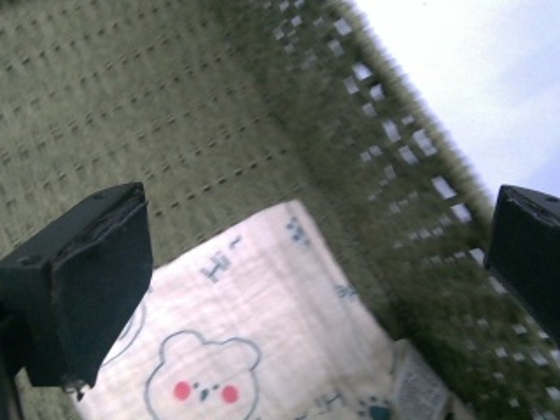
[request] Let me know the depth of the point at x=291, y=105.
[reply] The point at x=291, y=105 is at a depth of 21.6 cm.
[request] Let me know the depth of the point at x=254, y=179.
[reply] The point at x=254, y=179 is at a depth of 23.3 cm.
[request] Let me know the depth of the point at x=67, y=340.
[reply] The point at x=67, y=340 is at a depth of 6.6 cm.
